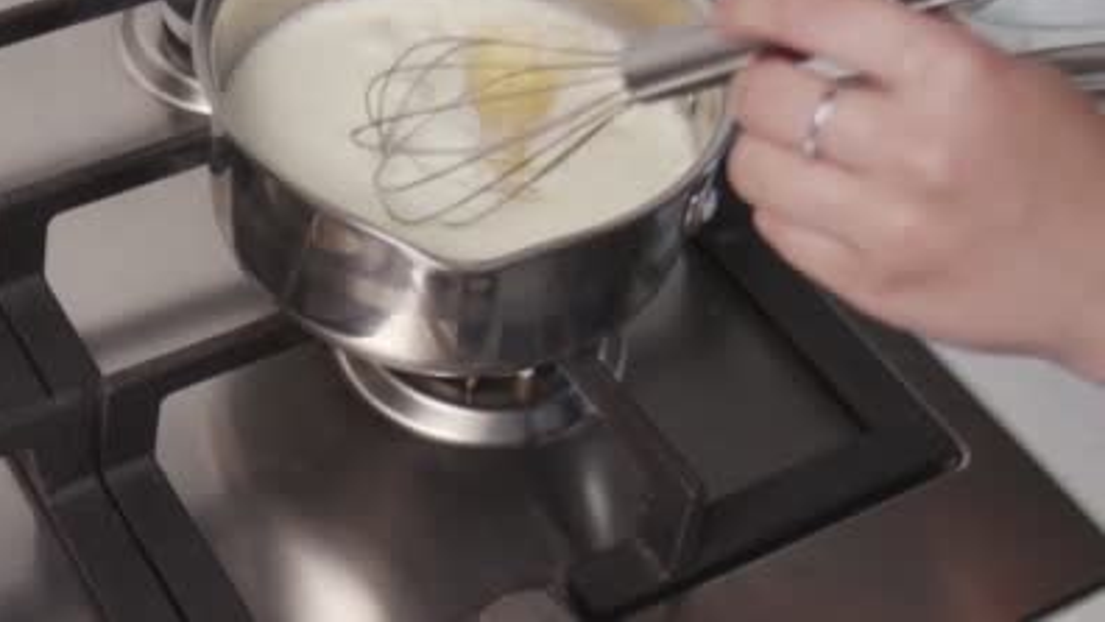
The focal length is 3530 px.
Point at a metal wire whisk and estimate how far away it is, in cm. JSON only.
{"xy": [514, 90], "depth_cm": 113.4}
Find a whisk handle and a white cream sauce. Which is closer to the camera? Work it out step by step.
Whisk handle: pixel (729, 57), depth ≈ 102.5 cm
White cream sauce: pixel (366, 40), depth ≈ 115.9 cm
Depths: 102.5 < 115.9
Closer to the camera: whisk handle
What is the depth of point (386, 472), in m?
1.087
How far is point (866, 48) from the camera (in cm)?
100.3
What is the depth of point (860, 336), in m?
1.123
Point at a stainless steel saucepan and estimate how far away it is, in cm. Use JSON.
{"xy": [378, 263], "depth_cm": 101.2}
